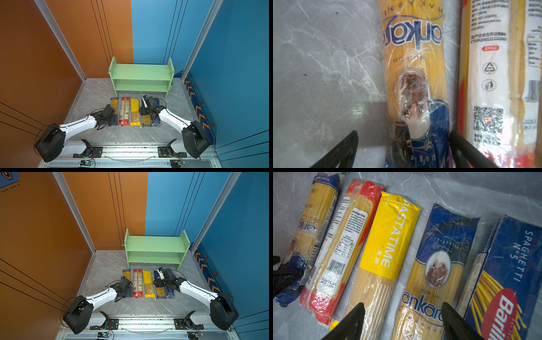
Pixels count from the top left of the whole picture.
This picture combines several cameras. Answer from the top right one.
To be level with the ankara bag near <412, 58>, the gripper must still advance 0.019 meters.
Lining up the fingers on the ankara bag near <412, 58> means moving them 0.008 meters right and 0.069 meters up.
